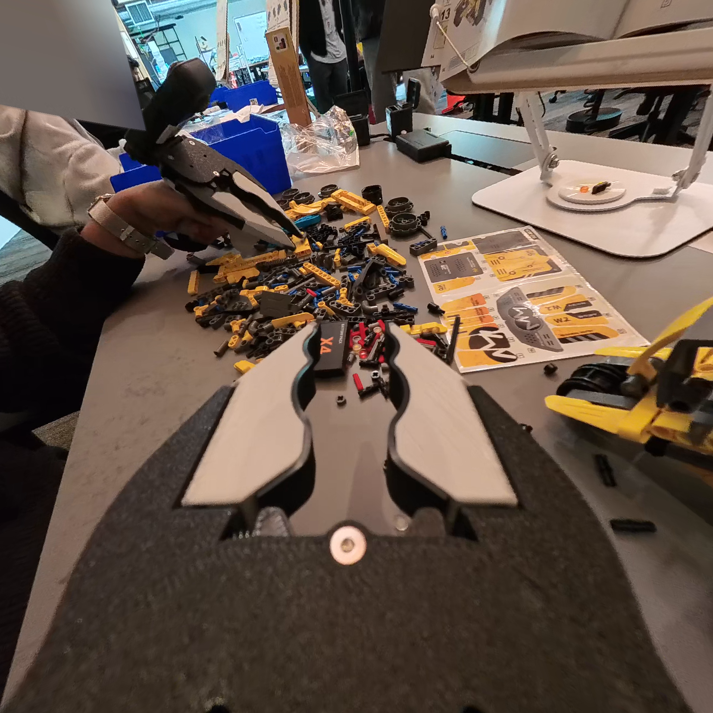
hey which is further back, the surface at (x=454, y=330) or the surface at (x=661, y=91) -> surface at (x=661, y=91)
Compute the depth of the surface at (x=300, y=633) in camera coordinates. Measure in millimetres. Digits only. -> 43
Guess how far the surface at (x=190, y=597) is from the lens. Measure in millimetres. Digits only. -> 46
Depth estimate for the surface at (x=399, y=608), please. Measure in millimetres. Digits only. -> 45
I want to know how far the surface at (x=231, y=444) is from the camera. Measure in millimetres. Digits only. -> 76
Estimate how far from the lens the surface at (x=321, y=42) is. Measure in millimetres. Digits only. -> 1420
Judging from the image, how far is the surface at (x=190, y=597) from the surface at (x=661, y=91), in millimetres? Digits only. -> 2622
